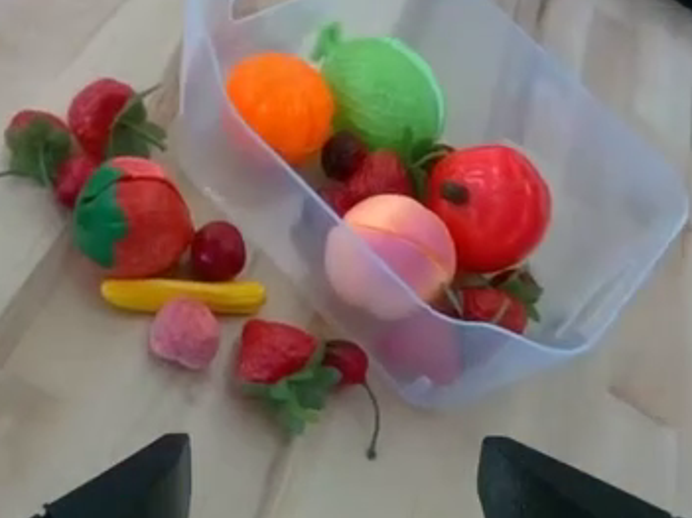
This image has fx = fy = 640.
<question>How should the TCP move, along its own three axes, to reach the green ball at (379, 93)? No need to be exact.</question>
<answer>4 cm right, 7 cm up, 23 cm forward</answer>
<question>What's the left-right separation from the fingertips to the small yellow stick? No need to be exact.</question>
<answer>5 cm left</answer>
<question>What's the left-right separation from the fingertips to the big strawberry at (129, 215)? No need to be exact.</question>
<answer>6 cm left</answer>
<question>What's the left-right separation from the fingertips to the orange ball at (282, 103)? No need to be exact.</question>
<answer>1 cm left</answer>
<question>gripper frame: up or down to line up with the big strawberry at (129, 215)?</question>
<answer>up</answer>
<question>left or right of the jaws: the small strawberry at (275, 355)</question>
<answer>left</answer>
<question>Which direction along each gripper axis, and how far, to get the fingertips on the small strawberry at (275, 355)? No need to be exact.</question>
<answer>1 cm left, 3 cm down, 13 cm forward</answer>
